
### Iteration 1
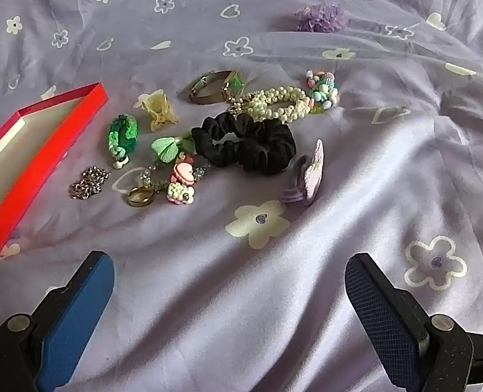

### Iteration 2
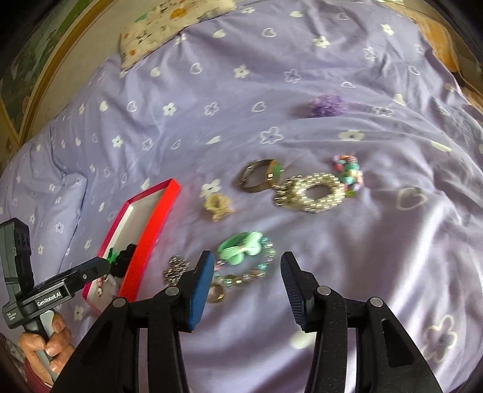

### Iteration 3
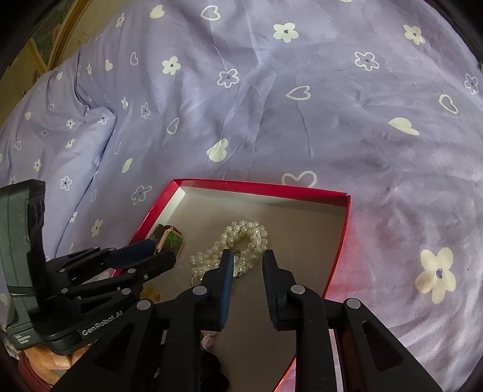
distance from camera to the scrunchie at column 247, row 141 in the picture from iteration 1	277 millimeters
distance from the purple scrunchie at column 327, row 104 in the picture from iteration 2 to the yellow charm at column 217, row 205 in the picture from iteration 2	269 millimeters
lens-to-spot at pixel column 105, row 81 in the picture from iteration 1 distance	466 millimeters
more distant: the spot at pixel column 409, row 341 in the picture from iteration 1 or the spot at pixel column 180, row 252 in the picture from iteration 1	The spot at pixel column 180, row 252 in the picture from iteration 1
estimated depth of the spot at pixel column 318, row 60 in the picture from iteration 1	354 millimeters
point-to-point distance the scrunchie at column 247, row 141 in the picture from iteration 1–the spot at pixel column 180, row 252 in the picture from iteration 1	116 millimeters
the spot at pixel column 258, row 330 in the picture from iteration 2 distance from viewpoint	131 millimeters
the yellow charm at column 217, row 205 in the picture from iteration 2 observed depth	242 millimeters
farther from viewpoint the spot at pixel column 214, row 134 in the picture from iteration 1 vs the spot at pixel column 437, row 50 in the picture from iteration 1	The spot at pixel column 437, row 50 in the picture from iteration 1
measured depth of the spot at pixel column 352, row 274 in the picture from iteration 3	106 millimeters
